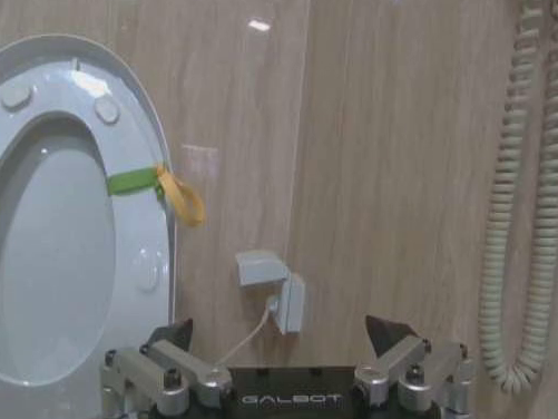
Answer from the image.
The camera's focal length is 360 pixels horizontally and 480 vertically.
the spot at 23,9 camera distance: 770 millimeters
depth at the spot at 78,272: 561 millimeters
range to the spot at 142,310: 508 millimeters
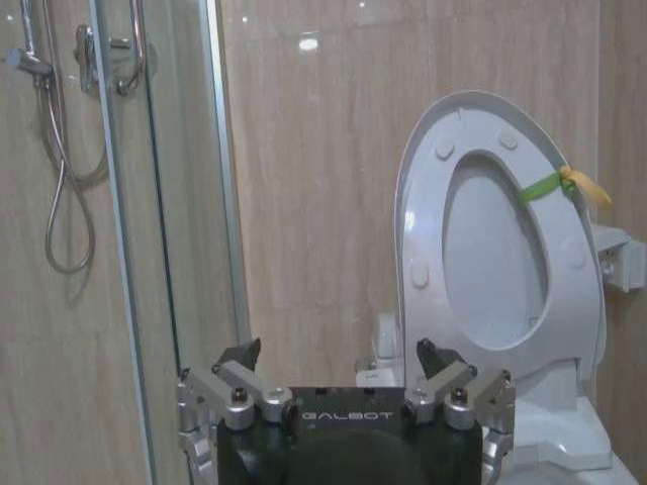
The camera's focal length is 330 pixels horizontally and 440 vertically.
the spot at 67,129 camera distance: 982 millimeters
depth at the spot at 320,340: 962 millimeters
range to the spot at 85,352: 1010 millimeters
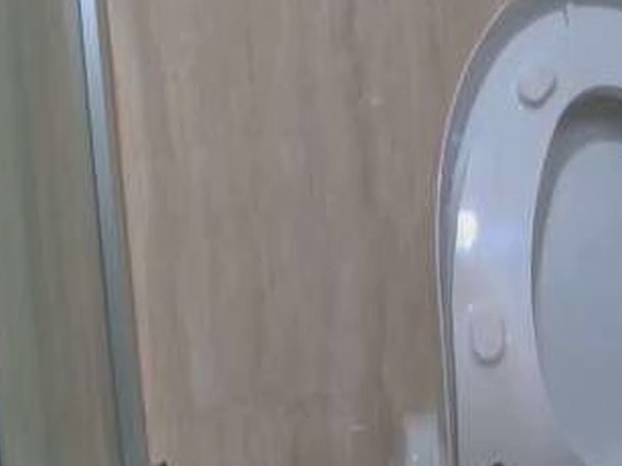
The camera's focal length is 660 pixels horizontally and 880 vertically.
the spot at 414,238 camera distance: 966 millimeters
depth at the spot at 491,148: 697 millimeters
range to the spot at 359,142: 964 millimeters
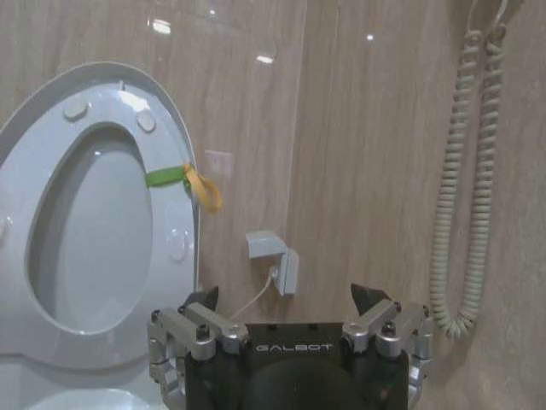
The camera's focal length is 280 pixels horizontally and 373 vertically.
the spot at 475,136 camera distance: 308 millimeters
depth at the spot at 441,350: 349 millimeters
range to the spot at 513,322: 277 millimeters
